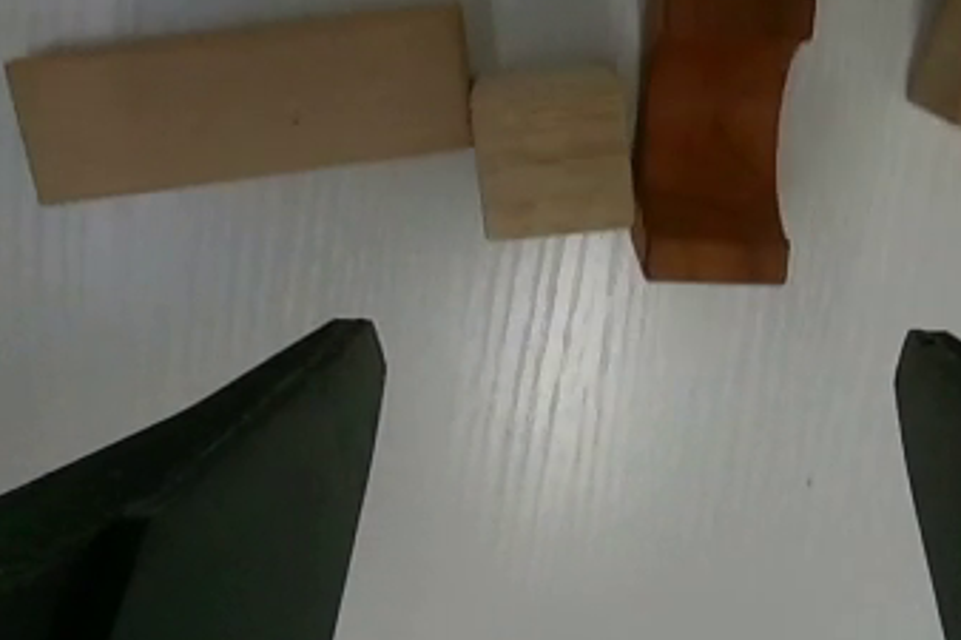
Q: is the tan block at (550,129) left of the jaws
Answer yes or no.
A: yes
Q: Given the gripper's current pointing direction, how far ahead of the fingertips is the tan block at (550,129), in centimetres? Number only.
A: 7.2
